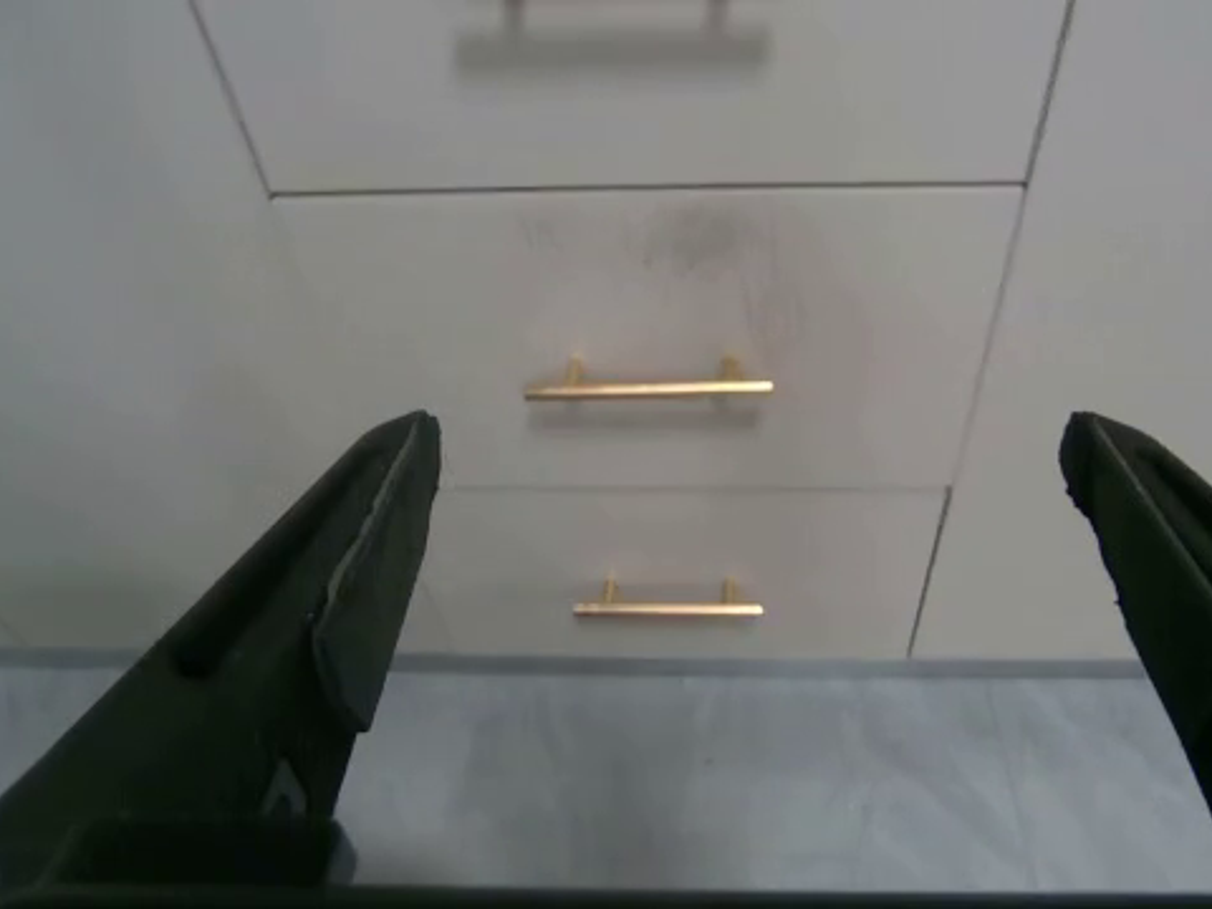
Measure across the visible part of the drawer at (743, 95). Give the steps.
Actual span ≈ 41.5 cm
Edge pixels: (236, 95), (1041, 95)
Span in pixels = 1041 - 236 = 805 px
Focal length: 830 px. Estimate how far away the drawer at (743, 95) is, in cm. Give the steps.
Depth = focal length × actual span / span in pixels = 830 × 41.5 / 805 = 42.8 cm
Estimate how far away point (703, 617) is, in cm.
75.4
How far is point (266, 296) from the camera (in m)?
0.507
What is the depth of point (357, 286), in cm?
50.3
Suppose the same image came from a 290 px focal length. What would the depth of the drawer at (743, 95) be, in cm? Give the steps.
Depth = focal length × actual span / span in pixels = 290 × 41.5 / 805 = 15.0 cm
